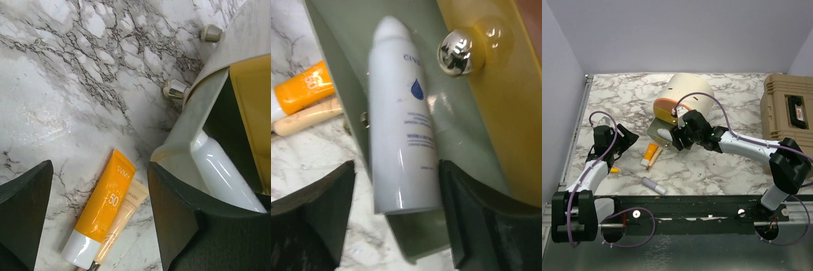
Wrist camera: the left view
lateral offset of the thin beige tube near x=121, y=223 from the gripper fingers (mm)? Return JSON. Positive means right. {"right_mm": 20}
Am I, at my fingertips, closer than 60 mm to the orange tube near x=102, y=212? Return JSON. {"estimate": false}
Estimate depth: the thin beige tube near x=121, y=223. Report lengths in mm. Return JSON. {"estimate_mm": 242}
